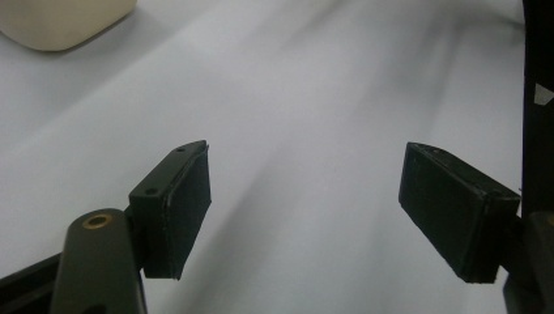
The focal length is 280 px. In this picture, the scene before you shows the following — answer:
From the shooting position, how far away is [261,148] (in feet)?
0.555

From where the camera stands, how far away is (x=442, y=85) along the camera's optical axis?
23.4cm

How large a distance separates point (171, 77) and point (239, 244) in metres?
0.113

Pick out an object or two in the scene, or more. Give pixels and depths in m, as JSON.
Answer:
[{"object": "cup", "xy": [59, 22], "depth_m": 0.152}]

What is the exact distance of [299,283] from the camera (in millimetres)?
137

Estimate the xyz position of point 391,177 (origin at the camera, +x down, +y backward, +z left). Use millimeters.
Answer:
(13, -179, -72)

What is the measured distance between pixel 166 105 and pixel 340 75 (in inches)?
4.97

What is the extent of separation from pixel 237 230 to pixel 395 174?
4.17 inches

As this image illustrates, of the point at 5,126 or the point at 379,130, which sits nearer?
the point at 5,126

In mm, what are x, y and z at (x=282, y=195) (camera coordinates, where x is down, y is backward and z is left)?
(21, -157, -3)

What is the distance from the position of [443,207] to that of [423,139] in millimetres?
137

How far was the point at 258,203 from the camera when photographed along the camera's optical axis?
152 mm

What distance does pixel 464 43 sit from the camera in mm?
271

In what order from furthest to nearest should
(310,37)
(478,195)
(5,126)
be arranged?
(310,37), (5,126), (478,195)

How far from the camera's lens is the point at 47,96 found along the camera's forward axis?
0.513 feet

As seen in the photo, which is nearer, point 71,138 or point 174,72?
point 71,138

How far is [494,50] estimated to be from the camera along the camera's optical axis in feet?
0.908

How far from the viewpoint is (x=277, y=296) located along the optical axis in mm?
132
